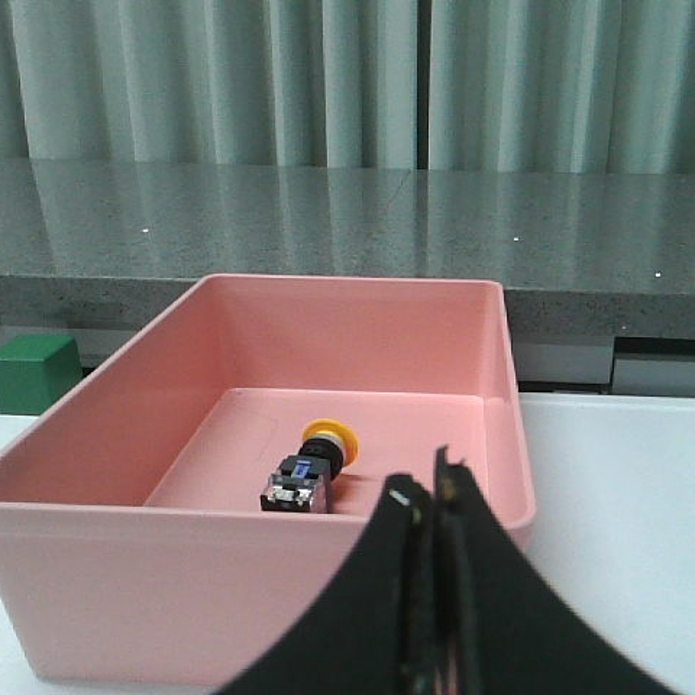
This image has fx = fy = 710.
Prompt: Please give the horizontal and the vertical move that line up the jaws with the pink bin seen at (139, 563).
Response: 4.6 inches to the left; 4.8 inches down.

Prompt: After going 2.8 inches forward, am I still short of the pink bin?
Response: Yes.

